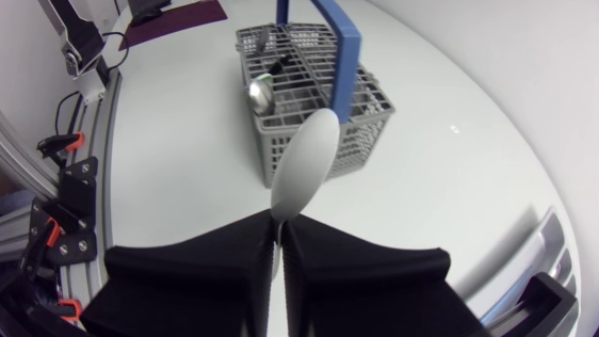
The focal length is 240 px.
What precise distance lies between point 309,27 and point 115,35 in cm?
72.4

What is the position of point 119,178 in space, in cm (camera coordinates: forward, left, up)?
(29.8, 27.4, -2.1)

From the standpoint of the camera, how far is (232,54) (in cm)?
48.1

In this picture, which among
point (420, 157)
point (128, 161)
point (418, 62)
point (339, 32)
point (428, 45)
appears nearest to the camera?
point (339, 32)

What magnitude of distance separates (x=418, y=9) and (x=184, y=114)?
77.0 cm

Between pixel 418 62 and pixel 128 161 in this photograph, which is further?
pixel 418 62

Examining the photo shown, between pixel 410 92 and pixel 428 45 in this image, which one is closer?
pixel 410 92

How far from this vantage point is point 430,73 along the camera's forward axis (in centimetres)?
51.3

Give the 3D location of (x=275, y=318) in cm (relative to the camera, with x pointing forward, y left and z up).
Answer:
(22.9, 2.3, -16.5)

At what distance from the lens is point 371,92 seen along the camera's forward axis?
255 millimetres

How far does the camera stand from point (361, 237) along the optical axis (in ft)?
0.947

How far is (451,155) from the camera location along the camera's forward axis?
0.373m

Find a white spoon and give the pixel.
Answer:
(307, 162)

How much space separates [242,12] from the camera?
0.624m

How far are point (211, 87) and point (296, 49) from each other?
20.5 cm

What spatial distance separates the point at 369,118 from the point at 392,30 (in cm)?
58.9

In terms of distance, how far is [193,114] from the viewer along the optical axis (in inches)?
14.79

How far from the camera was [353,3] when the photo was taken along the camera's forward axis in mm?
738
